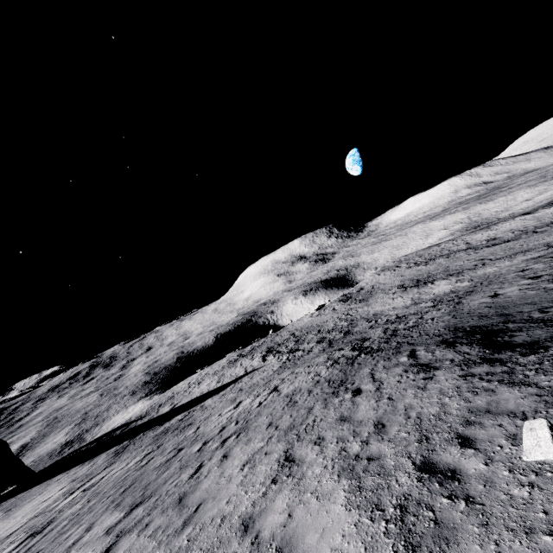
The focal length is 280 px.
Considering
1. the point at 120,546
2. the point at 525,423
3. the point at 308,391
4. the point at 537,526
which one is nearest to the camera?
the point at 537,526

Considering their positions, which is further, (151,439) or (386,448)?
(151,439)

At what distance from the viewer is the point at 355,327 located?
3133 centimetres

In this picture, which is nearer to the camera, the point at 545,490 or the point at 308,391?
the point at 545,490

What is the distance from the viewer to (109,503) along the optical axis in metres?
11.9

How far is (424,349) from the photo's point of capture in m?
12.4

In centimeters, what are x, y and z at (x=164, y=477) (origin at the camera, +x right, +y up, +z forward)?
(-475, -853, 1174)

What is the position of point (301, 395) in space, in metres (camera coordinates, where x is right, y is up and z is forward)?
(1.30, -6.07, 14.12)

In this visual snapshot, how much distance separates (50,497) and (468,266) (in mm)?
46581

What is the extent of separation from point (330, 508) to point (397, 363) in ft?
26.6

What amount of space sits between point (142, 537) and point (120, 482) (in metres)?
8.37

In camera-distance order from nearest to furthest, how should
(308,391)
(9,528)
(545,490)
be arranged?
(545,490)
(308,391)
(9,528)

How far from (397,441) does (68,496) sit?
21370 mm

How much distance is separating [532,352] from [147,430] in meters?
31.6

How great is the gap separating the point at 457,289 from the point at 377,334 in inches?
471

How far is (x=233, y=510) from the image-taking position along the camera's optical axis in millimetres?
6934

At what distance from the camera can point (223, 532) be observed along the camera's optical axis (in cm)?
626

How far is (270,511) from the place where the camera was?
6.20m

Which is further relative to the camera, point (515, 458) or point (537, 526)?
point (515, 458)

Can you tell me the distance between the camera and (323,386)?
13836 millimetres

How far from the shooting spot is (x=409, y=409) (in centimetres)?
775

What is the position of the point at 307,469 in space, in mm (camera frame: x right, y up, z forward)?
(790, -4971, 7117)

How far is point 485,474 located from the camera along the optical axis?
4.52 meters
